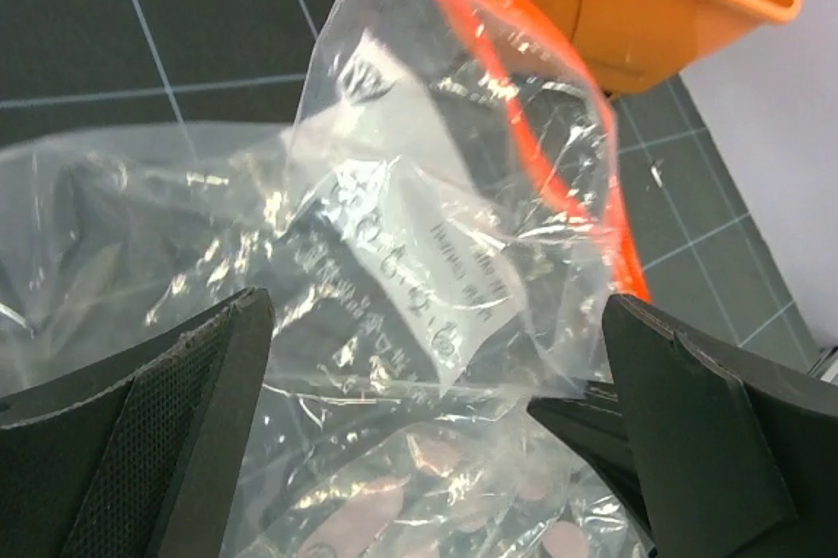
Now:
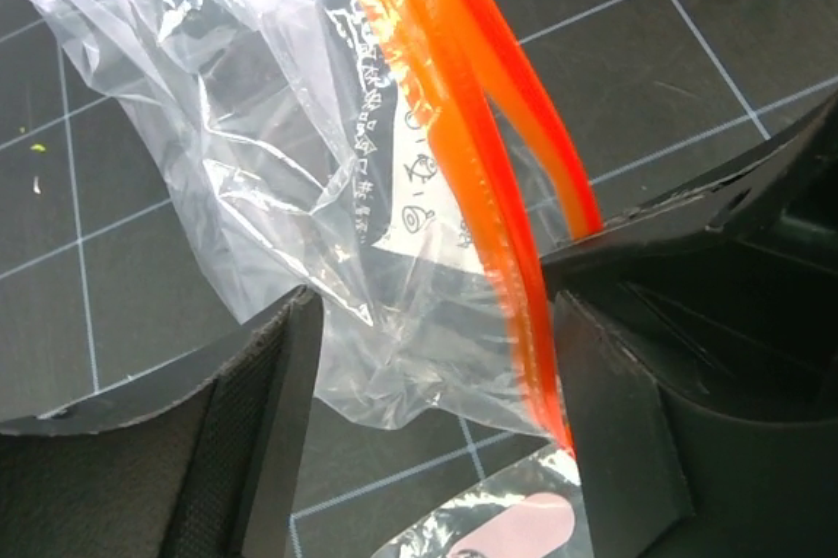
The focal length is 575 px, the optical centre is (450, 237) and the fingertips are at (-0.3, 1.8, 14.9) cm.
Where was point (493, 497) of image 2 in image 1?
[339, 491]
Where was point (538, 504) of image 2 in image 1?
[375, 490]
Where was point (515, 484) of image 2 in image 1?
[358, 476]
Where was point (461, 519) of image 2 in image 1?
[312, 515]
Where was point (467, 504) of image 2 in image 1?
[317, 501]
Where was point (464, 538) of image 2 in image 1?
[314, 532]
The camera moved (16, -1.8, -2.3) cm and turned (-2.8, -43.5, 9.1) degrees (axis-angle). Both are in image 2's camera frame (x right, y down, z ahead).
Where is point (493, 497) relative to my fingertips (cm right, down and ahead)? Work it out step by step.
Match in image 1: (339, 491)
Lens distortion: small
With the camera's turn undone = (339, 491) rotated by (2.8, 43.5, -9.1) degrees = (865, 479)
Shift in x = 865 - 493 = 372 px
Pixels from centre = 865 - 450 = 415 px
Depth = (focal length × move right - pixels from centre × move ahead) / shift = (575 × 16 - 415 × (-2.3)) / 372 = (9200 - (-954.5)) / 372 = 10154.5 / 372 = 27.3 cm
Right of the camera = (x - centre x) × depth / focal length = (493 - 450) × 27.3 / 575 = 2.0 cm
Down from the camera = (y - centre y) × depth / focal length = (497 - 237) × 27.3 / 575 = 12.3 cm
Offset = (right, down, depth) - fingertips = (2.0, 12.3, 27.3) - (-0.3, 1.8, 14.9) = (2.3, 10.5, 12.4) cm
Between the fingers? no
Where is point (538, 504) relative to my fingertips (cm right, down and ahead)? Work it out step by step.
Match in image 1: (375, 490)
Lens distortion: small
With the camera's turn undone = (375, 490) rotated by (2.8, 43.5, -9.1) degrees = (918, 485)
Shift in x = 918 - 538 = 380 px
Pixels from centre = 918 - 450 = 468 px
Depth = (focal length × move right - pixels from centre × move ahead) / shift = (575 × 16 - 468 × (-2.3)) / 380 = (9200 - (-1076.4)) / 380 = 10276.4 / 380 = 27.0 cm
Right of the camera = (x - centre x) × depth / focal length = (538 - 450) × 27.0 / 575 = 4.1 cm
Down from the camera = (y - centre y) × depth / focal length = (504 - 237) × 27.0 / 575 = 12.5 cm
Offset = (right, down, depth) - fingertips = (4.1, 12.5, 27.0) - (-0.3, 1.8, 14.9) = (4.4, 10.7, 12.1) cm
Between the fingers? no
